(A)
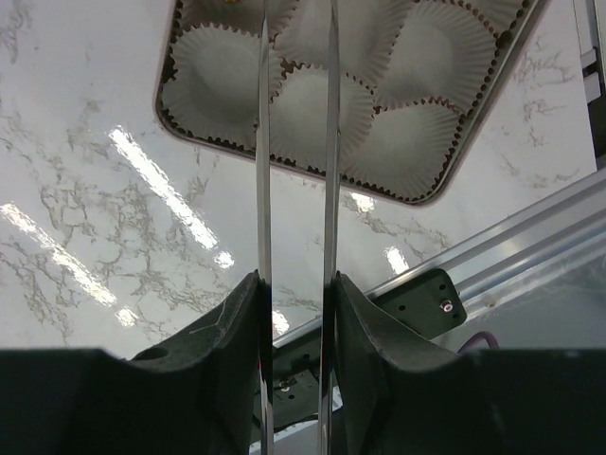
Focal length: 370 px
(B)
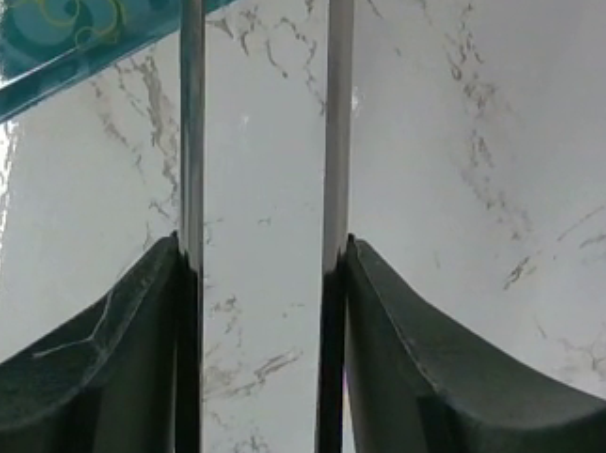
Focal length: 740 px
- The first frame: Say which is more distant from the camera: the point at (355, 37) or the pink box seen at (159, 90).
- The point at (355, 37) is further.
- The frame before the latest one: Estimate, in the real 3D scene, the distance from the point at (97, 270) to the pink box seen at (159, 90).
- Around 6.7 inches.
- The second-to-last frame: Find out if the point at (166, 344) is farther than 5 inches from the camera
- nope
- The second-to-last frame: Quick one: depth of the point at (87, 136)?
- Somewhere near 9.7 inches.
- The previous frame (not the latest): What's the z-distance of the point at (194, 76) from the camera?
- Looks like 9.0 inches.
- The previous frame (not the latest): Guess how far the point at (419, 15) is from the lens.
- It's 8.3 inches away.
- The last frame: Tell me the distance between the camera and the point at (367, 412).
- 4.5 inches, roughly.
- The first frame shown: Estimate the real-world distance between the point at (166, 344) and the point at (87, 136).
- I get 8.6 inches.
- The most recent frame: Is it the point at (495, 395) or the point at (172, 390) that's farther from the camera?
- Farther: the point at (172, 390)
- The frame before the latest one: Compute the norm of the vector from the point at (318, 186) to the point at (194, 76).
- Roughly 4.5 inches in a straight line.
